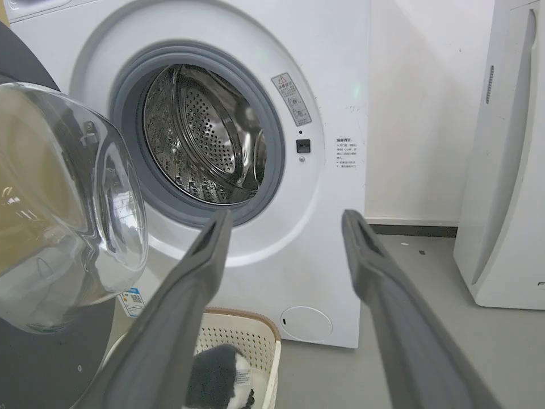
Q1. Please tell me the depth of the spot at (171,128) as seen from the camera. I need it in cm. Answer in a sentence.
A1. From where the picture was taken, the spot at (171,128) is about 84.6 centimetres away.

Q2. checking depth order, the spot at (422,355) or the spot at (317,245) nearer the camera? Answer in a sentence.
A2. In the comparison between the spot at (422,355) and the spot at (317,245), the closer to the camera is the spot at (422,355).

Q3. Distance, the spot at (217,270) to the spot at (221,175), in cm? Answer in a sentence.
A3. The vector from the spot at (217,270) to the spot at (221,175) has a length of 87.3 centimetres.

